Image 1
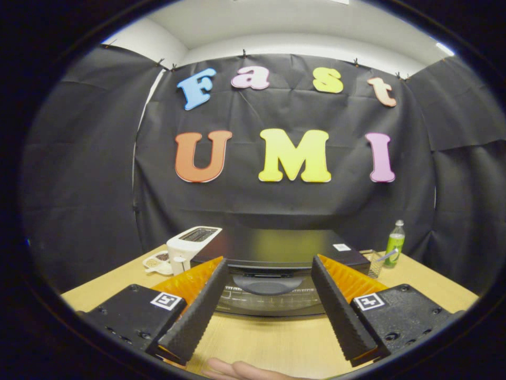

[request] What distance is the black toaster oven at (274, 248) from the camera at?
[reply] It's roughly 33.2 centimetres from the lens.
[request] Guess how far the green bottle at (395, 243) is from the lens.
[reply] Looks like 38.7 centimetres.
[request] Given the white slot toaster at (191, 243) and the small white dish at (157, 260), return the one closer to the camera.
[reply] The white slot toaster is nearer.
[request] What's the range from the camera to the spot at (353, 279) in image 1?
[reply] Estimated at 8.6 centimetres.
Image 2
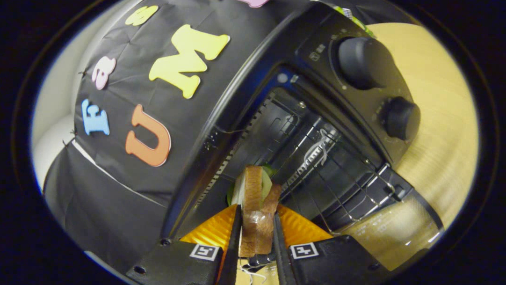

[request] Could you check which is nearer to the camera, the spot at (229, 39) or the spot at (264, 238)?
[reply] Should be the spot at (264, 238).
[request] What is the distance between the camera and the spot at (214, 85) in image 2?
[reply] Its depth is about 53.9 centimetres.
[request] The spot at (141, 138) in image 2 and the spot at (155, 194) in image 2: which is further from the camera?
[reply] The spot at (155, 194) in image 2 is more distant.
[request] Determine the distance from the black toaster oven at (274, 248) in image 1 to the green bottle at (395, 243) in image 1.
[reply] Close to 41.8 centimetres.
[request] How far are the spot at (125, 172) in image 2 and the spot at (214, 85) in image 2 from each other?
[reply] My estimate is 85.7 centimetres.
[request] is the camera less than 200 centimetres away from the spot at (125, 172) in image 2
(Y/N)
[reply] Y
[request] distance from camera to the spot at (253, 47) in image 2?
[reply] 46.3 centimetres or so.
